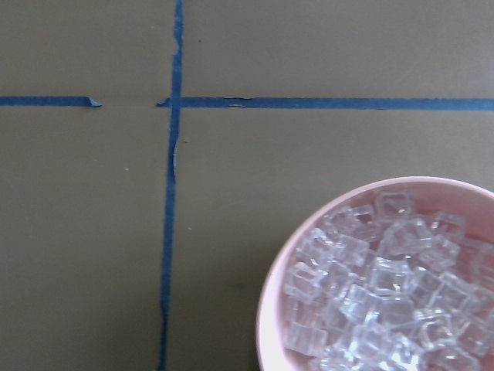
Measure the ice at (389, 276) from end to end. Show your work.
True span ≈ 2.8 cm
Opposite edges: (371, 274), (409, 280)
Apparent span = √((409 - 371)² + (280 - 274)²) = 38 px
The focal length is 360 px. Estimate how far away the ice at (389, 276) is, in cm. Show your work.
Depth = focal length · true span / apparent span = 360 · 2.8 / 38 = 26.5 cm
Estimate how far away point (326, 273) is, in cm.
27.5
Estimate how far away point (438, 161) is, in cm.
32.1
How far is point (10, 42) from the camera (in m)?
0.358
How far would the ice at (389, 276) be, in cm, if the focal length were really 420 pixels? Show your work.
Depth = focal length · true span / apparent span = 420 · 2.8 / 38 = 30.9 cm
